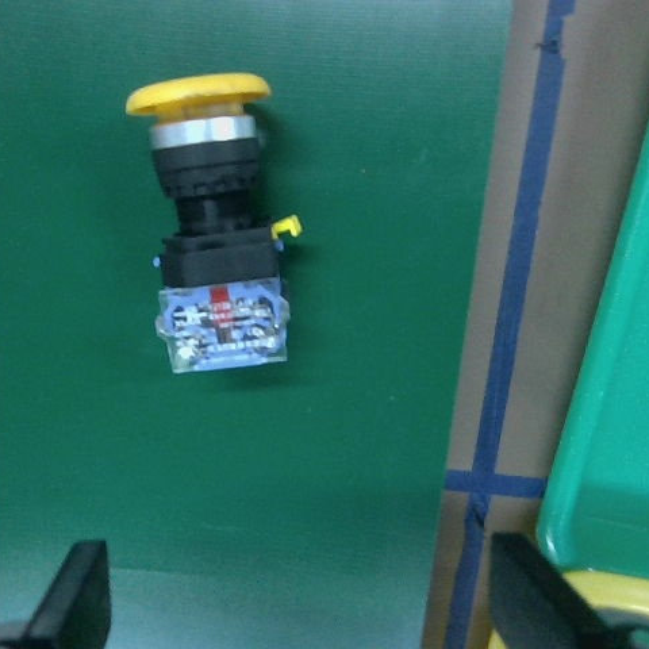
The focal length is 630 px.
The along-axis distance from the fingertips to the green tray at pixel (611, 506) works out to 10.6 cm.
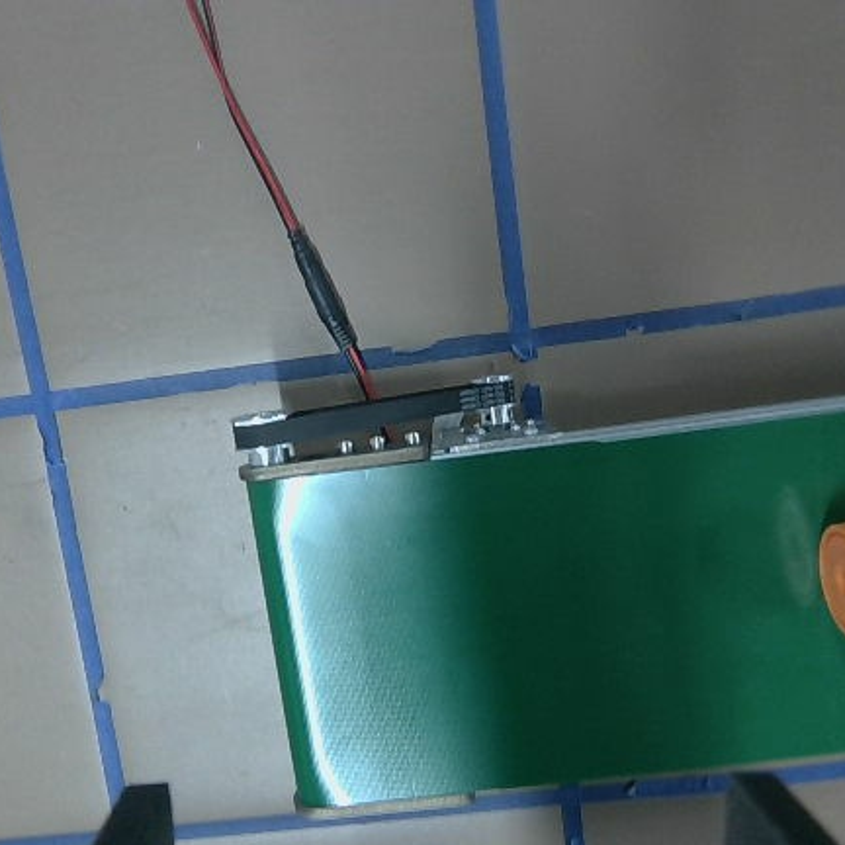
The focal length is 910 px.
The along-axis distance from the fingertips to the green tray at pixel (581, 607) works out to 22.5 cm.
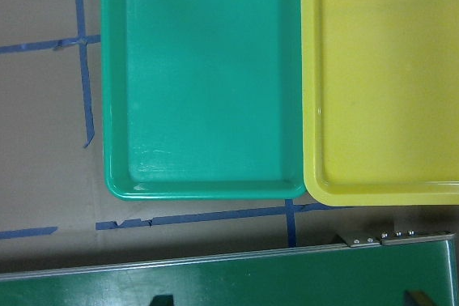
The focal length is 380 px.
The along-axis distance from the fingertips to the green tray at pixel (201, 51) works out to 32.9 cm.
